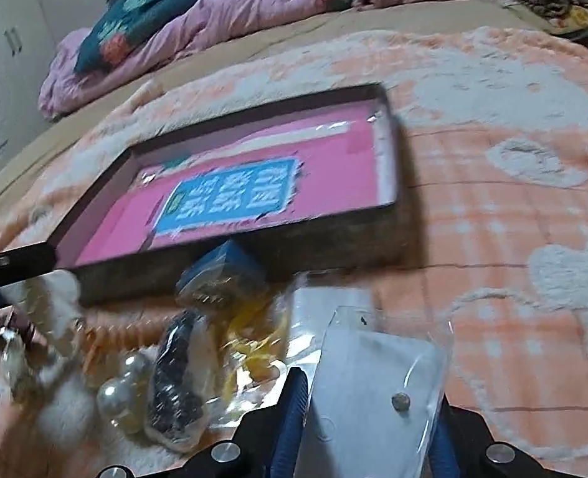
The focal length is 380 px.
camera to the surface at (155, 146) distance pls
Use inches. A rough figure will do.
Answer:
17in
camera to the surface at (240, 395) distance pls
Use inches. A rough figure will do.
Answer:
7in
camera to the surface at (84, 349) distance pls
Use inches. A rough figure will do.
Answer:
7in
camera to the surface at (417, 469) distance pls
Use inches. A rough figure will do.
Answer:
3in
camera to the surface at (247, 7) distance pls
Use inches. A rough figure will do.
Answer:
52in
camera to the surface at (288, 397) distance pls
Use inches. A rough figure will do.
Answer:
4in
